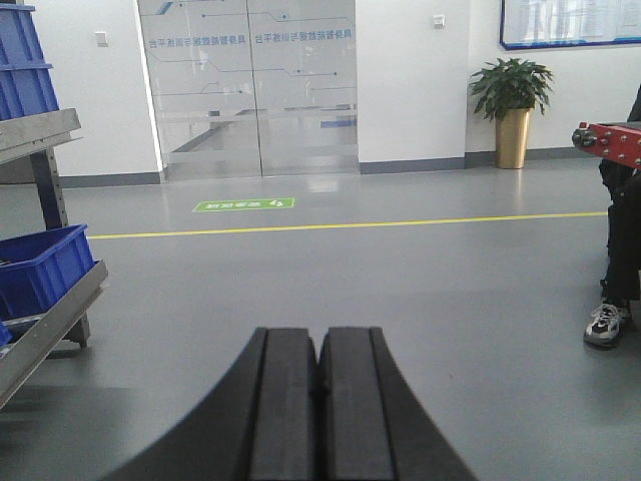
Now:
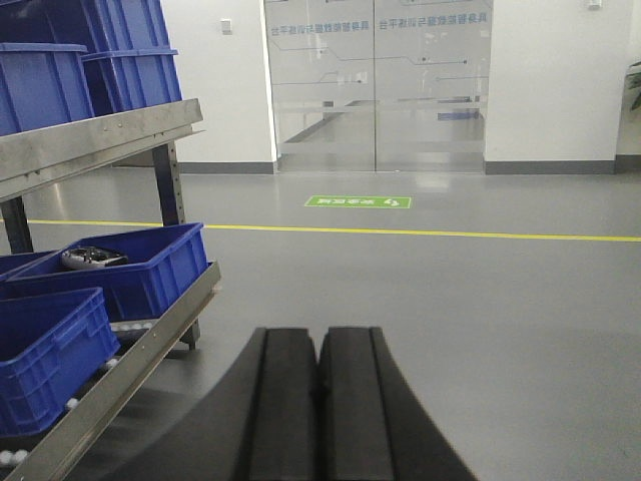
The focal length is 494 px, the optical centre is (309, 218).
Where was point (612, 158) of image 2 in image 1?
[462, 155]
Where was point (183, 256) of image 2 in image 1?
[69, 255]
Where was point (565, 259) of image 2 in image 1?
[422, 239]
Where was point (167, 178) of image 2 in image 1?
[48, 187]
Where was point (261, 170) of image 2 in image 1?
[148, 181]
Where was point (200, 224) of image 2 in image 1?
[84, 225]
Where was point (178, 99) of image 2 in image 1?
[56, 109]
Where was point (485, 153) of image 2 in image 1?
[358, 156]
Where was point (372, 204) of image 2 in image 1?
[258, 206]
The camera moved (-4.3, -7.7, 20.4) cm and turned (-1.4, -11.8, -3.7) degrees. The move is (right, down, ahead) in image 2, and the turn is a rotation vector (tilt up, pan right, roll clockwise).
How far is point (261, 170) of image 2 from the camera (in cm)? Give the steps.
Same point in image 1: (148, 181)
Lens distortion: small
Corrected for the turn = (148, 181) rotated by (1.4, 11.8, 3.7) degrees = (258, 164)
Disparity in y = 164 - 170 = -6 px, too small to triangulate
Estimated depth: about 433.4 cm
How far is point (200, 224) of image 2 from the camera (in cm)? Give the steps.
Same point in image 1: (84, 225)
Lens distortion: small
Corrected for the turn = (84, 225) rotated by (1.4, 11.8, 3.7) degrees = (198, 202)
Disparity in y = 202 - 224 = -22 px
Pixels from centre = 202 - 218 = -16 px
Depth = (focal length * move down - pixels from centre * move ahead) / disparity = (494 * (-7.7) - (-16) * 20.4) / (-22) = (-3803.8 - (-326.4)) / (-22) = -3477.4 / (-22) = 158.1 cm
